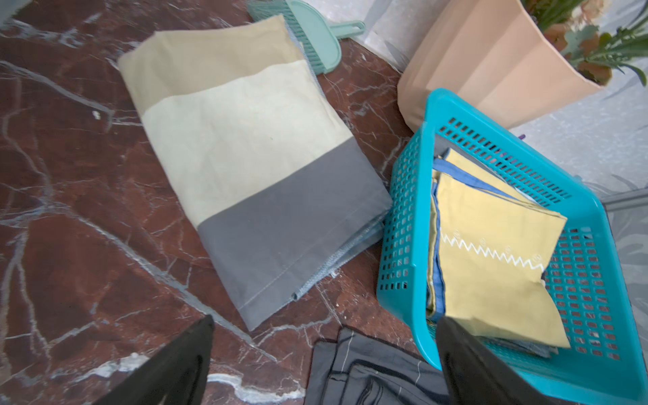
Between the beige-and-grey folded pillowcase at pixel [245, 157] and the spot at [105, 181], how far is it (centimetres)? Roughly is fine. 12
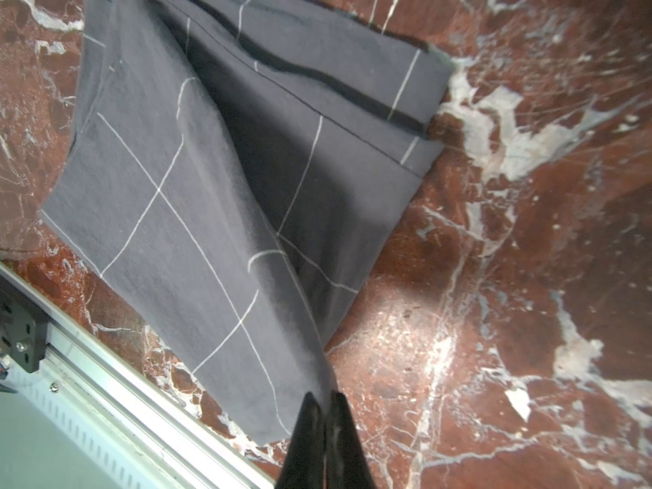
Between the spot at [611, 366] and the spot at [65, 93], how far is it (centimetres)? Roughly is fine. 38
